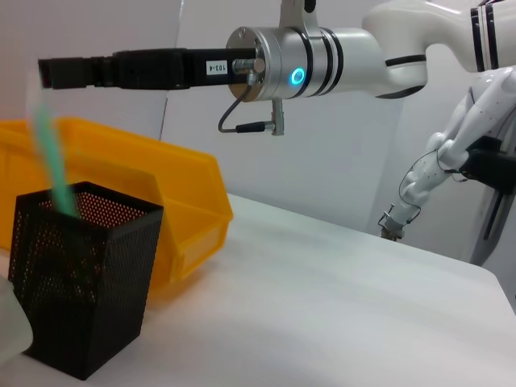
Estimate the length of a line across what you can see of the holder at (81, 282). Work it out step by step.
True size ≈ 13.7 cm
Edge pixels: (58, 370), (94, 183)
Size in pixels = √((94 − 58)² + (370 − 183)²) = 190 px
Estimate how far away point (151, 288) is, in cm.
42.9
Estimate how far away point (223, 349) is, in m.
0.401
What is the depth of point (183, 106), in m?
0.881
